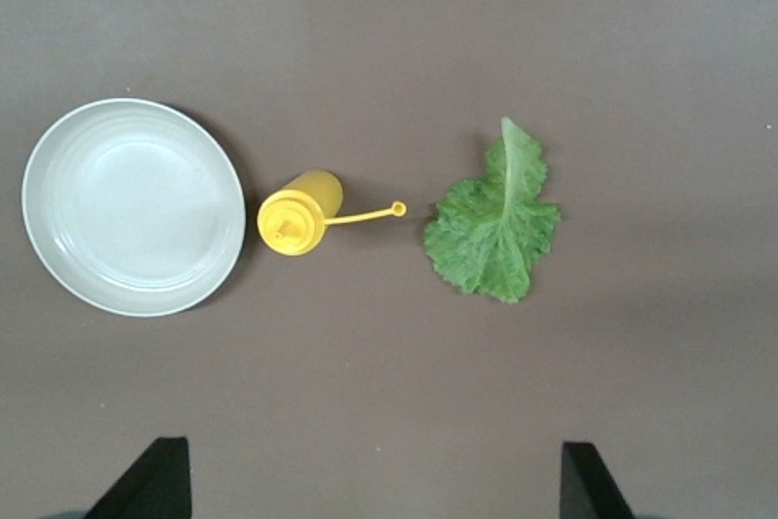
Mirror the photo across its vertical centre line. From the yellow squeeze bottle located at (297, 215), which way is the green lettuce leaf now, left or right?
Left.
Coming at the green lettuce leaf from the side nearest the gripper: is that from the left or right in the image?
Left.
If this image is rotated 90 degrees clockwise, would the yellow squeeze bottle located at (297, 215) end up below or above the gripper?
Above.
